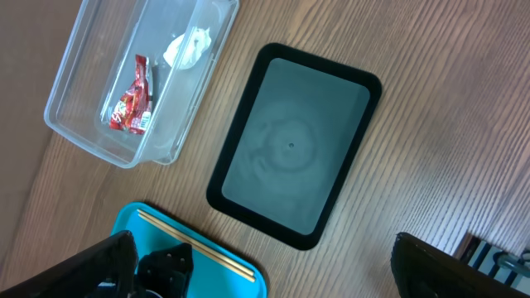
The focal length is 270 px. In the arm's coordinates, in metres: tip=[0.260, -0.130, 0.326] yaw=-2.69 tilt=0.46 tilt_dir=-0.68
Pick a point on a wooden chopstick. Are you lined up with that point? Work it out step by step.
Wooden chopstick: at (219, 257)
Spot straight below the gripper: (308, 167)
Gap right in the picture ≈ -0.147 m
Gap up in the picture ≈ -0.157 m
Picture right, in the arm's axes = (cos(yaw), sin(yaw)) = (cos(-2.69), sin(-2.69)) = (-0.900, -0.436)
Picture up, in the arm's axes = (-sin(yaw), cos(yaw)) = (0.436, -0.900)
Move = gap right · picture right + gap up · picture up = -0.147 · (-0.900, -0.436) + (-0.157) · (0.436, -0.900) = (0.064, 0.205) m
Target = tip + move = (0.260, -0.130) + (0.064, 0.205) = (0.324, 0.075) m
Length of the move = √(0.064² + 0.205²) = 0.215 m
Lined up (within 0.02 m)? 0.215 ≥ 0.02, so no
